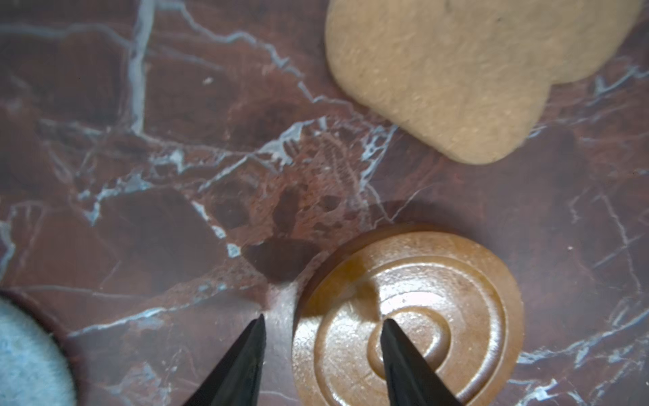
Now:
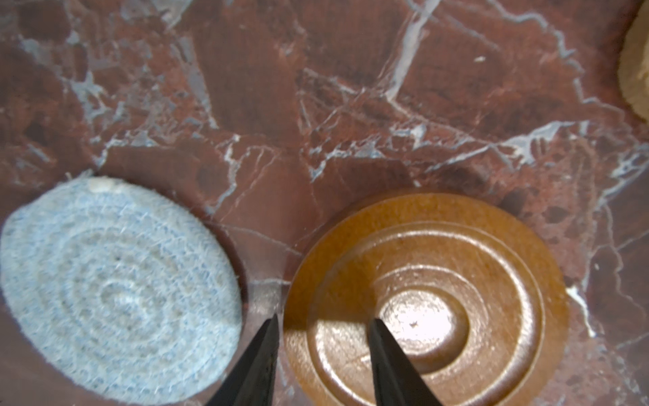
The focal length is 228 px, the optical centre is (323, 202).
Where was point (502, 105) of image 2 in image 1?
[244, 117]
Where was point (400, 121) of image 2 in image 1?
[156, 151]
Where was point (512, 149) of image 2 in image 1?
[269, 154]
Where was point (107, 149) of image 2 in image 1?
out of view
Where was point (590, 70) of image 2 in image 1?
[308, 73]
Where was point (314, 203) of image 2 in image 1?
[103, 244]
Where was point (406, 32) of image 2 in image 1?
[129, 68]
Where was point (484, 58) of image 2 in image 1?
[211, 79]
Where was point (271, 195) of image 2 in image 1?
[56, 247]
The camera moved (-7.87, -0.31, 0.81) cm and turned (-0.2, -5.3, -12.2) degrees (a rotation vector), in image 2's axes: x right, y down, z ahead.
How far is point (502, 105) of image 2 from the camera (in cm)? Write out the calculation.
Match in image 1: (244, 117)
Lens distortion: small
With the camera's turn undone = (244, 117) rotated by (0.2, 5.3, 12.2) degrees = (286, 106)
Shift in x = 286 - 502 = -216 px
Pixels from centre = 286 - 323 = -37 px
Depth = (focal length * move right - pixels from centre * move ahead) / shift = (228 * (-7.87) - (-37) * 0.81) / (-216) = (-1794.36 - (-29.97)) / (-216) = -1764.39 / (-216) = 8.2 cm
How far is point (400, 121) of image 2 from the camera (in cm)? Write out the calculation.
Match in image 1: (156, 151)
Lens distortion: small
With the camera's turn undone = (156, 151) rotated by (0.2, 5.3, 12.2) degrees = (200, 123)
Shift in x = 200 - 400 = -200 px
Pixels from centre = 200 - 323 = -123 px
Depth = (focal length * move right - pixels from centre * move ahead) / shift = (228 * (-7.87) - (-123) * 0.81) / (-200) = (-1794.36 - (-99.63)) / (-200) = -1694.73 / (-200) = 8.5 cm
